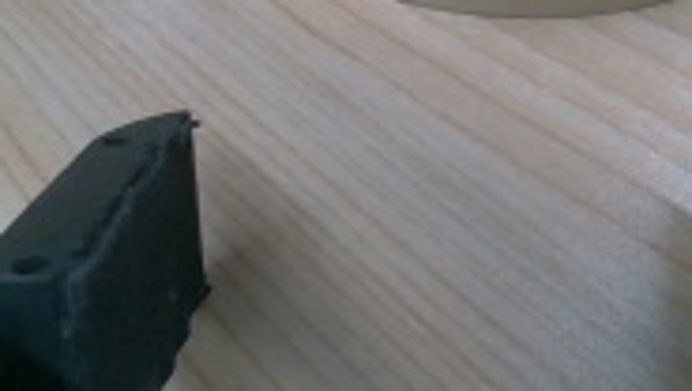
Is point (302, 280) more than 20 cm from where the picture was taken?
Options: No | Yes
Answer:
No
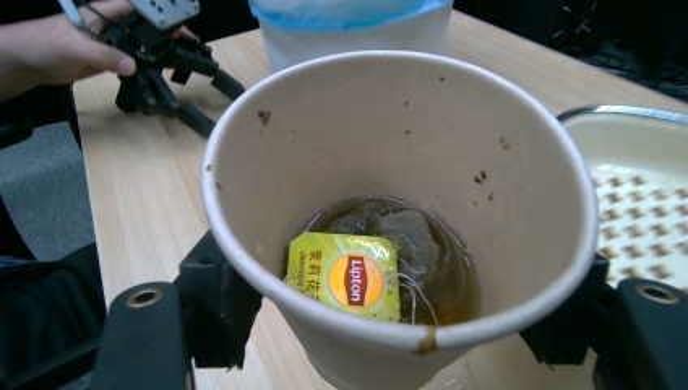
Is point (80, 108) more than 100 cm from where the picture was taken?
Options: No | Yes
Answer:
No
